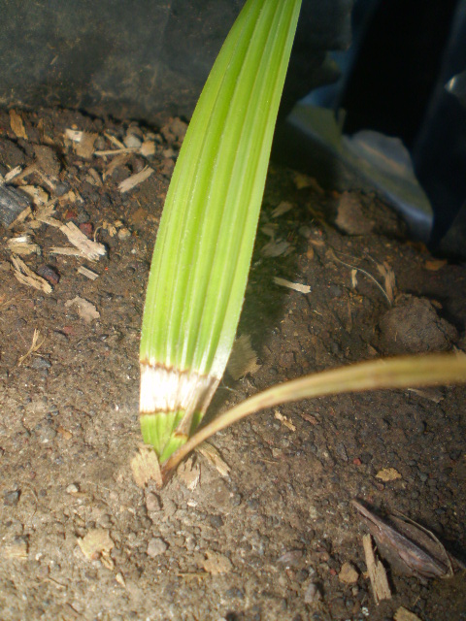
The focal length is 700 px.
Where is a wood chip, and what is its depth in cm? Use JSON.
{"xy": [376, 572], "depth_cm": 22.8}
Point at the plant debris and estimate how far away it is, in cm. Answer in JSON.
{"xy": [409, 546], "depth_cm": 23.0}
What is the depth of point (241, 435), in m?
0.25
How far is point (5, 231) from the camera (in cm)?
28.4
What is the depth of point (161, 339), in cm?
23.1
